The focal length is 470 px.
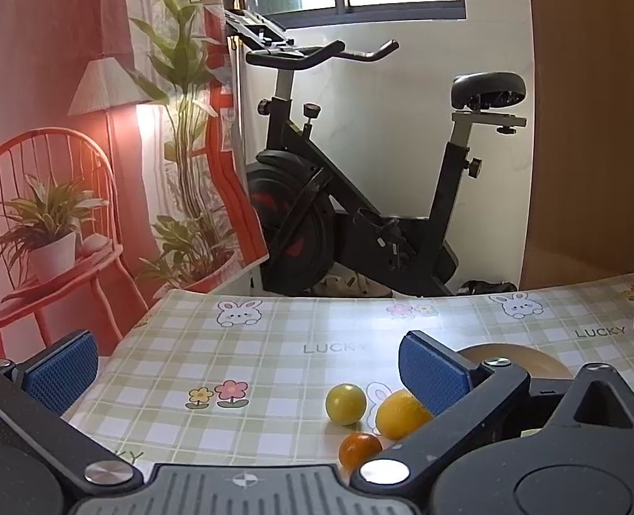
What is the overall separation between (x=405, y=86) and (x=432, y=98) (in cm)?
10.2

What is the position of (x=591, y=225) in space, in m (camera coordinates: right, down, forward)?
(0.532, -0.051, 0.790)

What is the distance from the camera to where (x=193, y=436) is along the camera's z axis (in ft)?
1.614

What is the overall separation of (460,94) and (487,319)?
593 millimetres

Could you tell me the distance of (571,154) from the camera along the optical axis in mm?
760

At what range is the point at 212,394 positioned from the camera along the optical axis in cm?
56.2

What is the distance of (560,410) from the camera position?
0.079 m

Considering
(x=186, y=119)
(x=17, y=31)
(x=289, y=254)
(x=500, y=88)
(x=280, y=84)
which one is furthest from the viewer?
(x=289, y=254)

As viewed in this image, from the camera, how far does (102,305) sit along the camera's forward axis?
1.063m

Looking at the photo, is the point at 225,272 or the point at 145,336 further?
the point at 225,272

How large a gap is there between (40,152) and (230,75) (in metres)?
0.675

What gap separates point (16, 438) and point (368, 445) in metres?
0.412

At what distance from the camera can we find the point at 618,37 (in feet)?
2.051

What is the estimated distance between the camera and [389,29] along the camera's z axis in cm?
140.0

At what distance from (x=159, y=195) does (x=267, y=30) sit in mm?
654

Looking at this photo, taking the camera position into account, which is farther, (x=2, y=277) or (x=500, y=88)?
(x=500, y=88)

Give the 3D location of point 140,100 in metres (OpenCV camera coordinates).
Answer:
(-0.432, -0.390, 1.057)

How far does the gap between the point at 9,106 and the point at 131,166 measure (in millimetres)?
380

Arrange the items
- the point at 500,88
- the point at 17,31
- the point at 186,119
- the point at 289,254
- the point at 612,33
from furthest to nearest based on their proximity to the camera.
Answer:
the point at 289,254
the point at 186,119
the point at 500,88
the point at 17,31
the point at 612,33

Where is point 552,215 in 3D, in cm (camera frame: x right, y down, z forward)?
(46.2, -7.2, 82.6)

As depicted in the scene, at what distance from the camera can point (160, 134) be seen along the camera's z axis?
1.161 metres

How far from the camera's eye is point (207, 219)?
1376mm

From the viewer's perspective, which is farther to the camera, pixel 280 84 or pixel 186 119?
pixel 280 84
